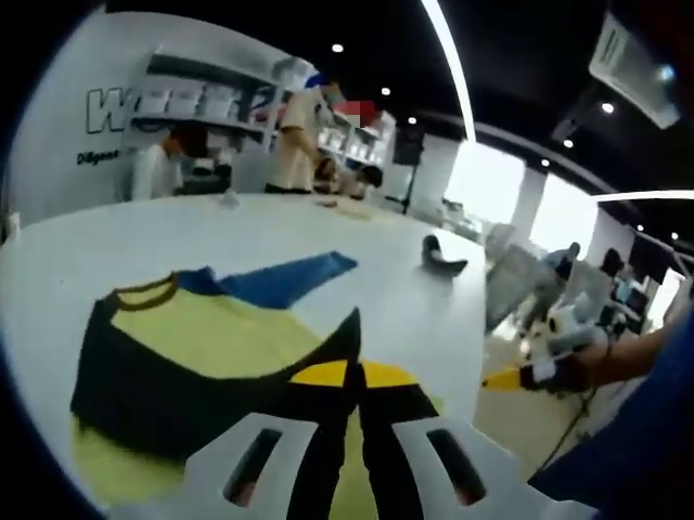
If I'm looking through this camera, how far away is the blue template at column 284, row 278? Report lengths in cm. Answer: 42.3
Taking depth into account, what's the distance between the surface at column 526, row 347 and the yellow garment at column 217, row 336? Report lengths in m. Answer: 2.942
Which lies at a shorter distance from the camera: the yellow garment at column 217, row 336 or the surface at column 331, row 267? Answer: yellow garment at column 217, row 336
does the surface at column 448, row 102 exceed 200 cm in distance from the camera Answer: yes
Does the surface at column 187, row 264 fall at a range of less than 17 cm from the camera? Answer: no
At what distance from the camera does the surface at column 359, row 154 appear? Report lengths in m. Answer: 4.088
